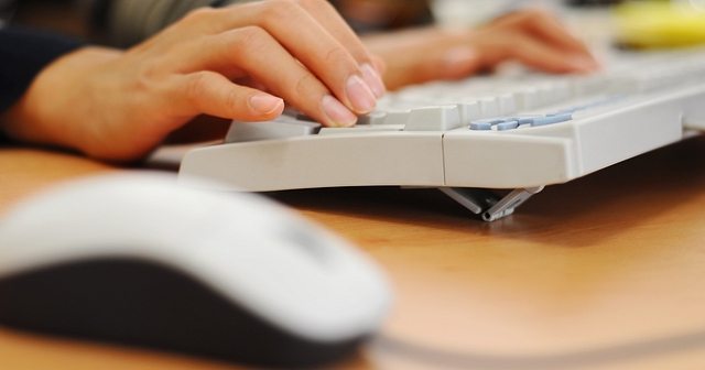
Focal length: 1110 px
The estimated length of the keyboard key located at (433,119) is 1.8 centimeters.
